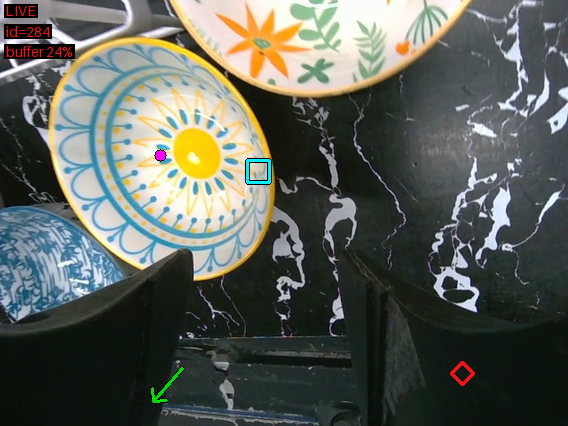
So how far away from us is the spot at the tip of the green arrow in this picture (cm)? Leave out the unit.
10.1

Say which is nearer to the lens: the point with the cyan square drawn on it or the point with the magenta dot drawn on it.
point with the cyan square drawn on it

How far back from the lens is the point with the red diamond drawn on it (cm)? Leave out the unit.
5.6

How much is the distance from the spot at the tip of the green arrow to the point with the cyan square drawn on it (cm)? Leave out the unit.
11.7

